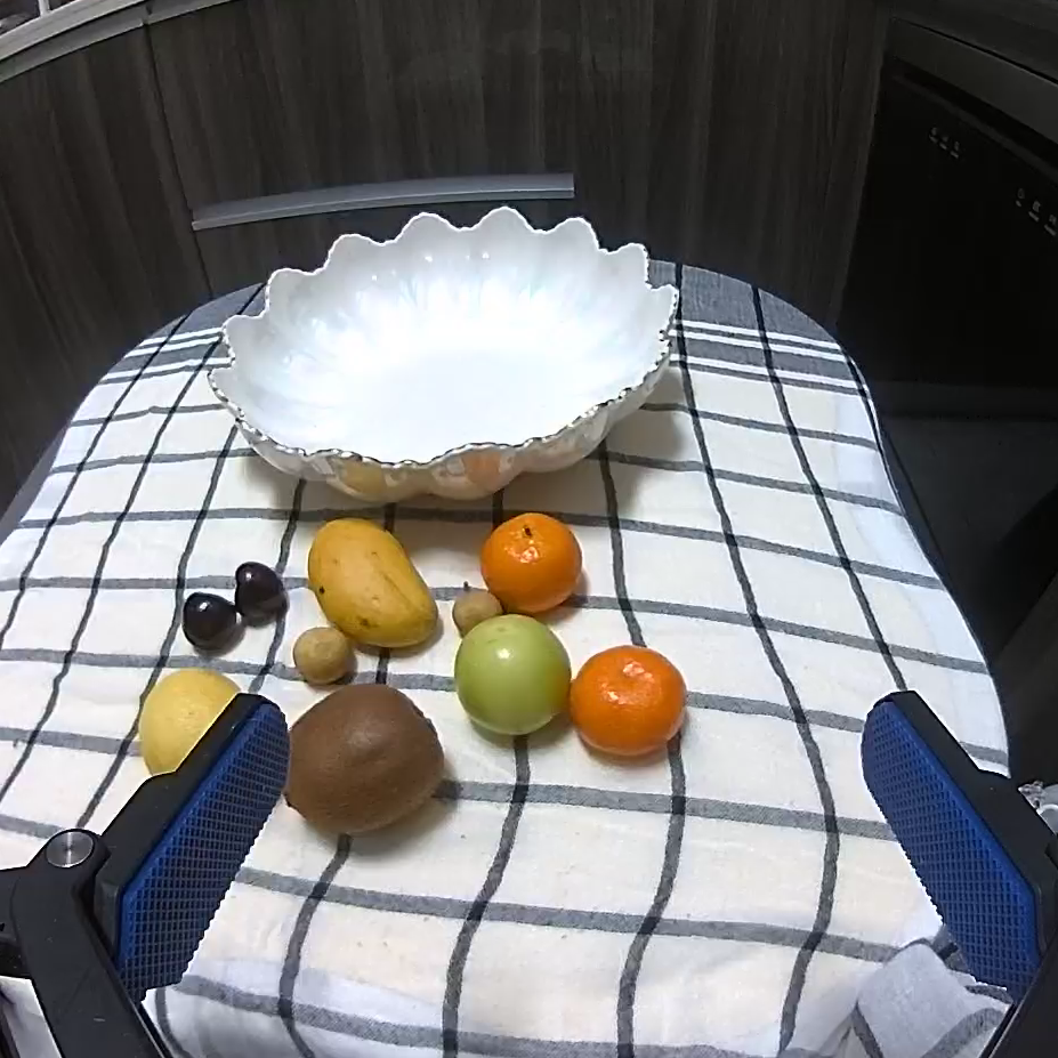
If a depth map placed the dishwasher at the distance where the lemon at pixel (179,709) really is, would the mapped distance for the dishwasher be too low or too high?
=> Too low.
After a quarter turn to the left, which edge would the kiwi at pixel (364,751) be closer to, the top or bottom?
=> Bottom.
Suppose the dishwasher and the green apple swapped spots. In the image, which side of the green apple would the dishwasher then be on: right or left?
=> Left.
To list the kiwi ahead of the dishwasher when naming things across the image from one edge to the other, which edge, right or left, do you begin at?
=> Left.
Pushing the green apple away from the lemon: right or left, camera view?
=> Right.
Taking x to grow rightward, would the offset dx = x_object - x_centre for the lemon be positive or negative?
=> Negative.
